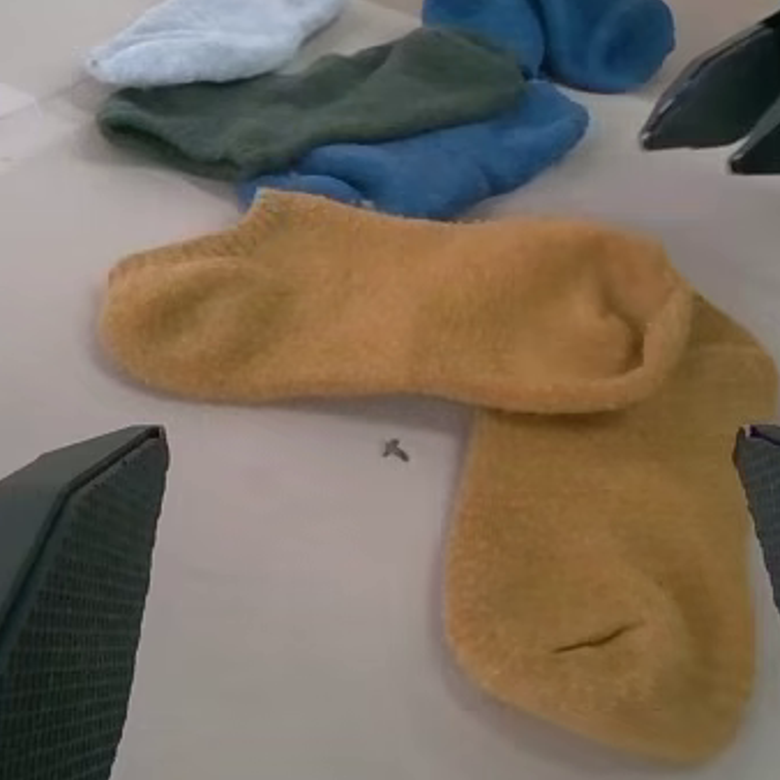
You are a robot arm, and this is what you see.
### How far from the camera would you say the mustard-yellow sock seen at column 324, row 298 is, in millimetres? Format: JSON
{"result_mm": 272}

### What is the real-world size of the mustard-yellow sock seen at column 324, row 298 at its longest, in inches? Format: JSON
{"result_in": 6.8}

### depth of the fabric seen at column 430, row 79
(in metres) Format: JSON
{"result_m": 0.378}

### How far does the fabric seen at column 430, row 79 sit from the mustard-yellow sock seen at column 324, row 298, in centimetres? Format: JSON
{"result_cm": 15.2}

